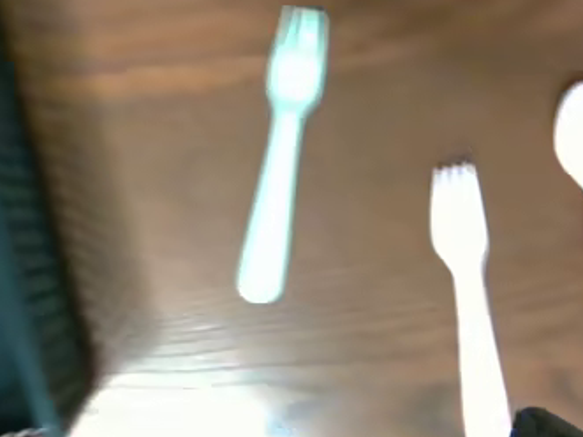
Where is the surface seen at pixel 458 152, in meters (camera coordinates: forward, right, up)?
(0.321, 0.090, 0.036)

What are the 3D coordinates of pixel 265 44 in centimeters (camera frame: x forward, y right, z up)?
(32.1, -1.5, 9.7)

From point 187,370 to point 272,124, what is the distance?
149 millimetres

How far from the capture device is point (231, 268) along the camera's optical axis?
0.32m

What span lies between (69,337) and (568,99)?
0.983 ft

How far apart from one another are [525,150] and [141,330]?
0.769ft

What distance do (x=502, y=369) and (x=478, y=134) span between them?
12.8cm

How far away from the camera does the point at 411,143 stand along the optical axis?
1.054 ft

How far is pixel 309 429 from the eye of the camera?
1.059ft

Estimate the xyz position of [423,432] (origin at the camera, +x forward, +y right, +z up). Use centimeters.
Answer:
(32.2, 7.3, -11.9)

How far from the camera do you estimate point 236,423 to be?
0.32m

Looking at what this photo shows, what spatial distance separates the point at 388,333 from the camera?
32.2 cm

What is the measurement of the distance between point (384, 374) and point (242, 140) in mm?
153

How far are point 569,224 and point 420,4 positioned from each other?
0.14 meters

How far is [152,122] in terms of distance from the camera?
322 millimetres

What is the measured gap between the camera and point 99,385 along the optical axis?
12.74 inches

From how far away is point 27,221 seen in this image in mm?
292

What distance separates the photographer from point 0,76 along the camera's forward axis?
304 mm
